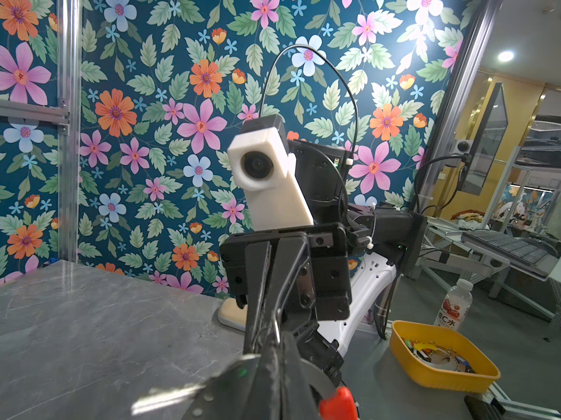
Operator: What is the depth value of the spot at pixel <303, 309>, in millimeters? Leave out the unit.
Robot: 171
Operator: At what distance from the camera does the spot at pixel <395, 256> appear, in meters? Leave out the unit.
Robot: 0.466
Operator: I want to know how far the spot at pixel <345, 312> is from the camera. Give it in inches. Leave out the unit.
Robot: 7.4
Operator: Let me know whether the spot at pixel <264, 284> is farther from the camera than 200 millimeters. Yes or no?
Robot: No.
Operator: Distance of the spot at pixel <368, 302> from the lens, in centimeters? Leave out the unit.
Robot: 44.8
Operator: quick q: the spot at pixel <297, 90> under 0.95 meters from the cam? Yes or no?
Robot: Yes.
